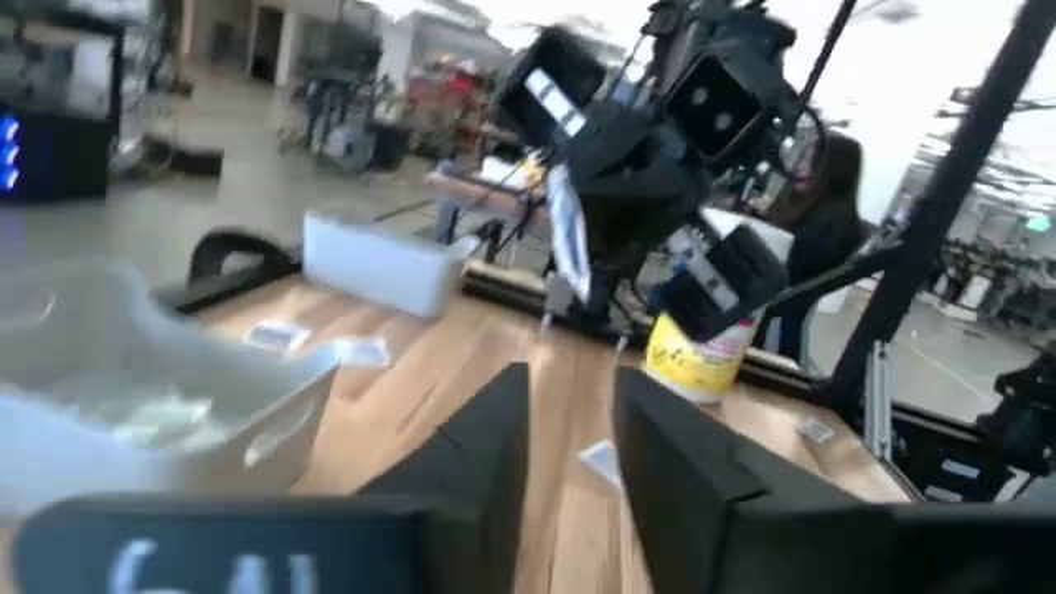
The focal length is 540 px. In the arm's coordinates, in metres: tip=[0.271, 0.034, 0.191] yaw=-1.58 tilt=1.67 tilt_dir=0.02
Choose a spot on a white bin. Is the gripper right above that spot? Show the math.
White bin: at (101, 355)
Where the gripper would land: below the image
Error right in the image ≈ -0.282 m
Error up in the image ≈ 0.250 m
Image right, in the arm's axes = (cos(yaw), sin(yaw)) = (cos(-1.58), sin(-1.58)) = (-0.009, -1.000)
Image up, in the arm's axes = (-sin(yaw), cos(yaw)) = (1.000, -0.009)
Move = error right × image right + error up × image up = -0.282 × (-0.009, -1.000) + 0.250 × (1.000, -0.009) = (0.253, 0.280) m
Target = tip + move = (0.271, 0.034) + (0.253, 0.280) = (0.524, 0.314) m
Length of the move = √(0.253² + 0.280²) = 0.377 m
Lined up (within 0.02 m)? 0.377 ≥ 0.02, so no
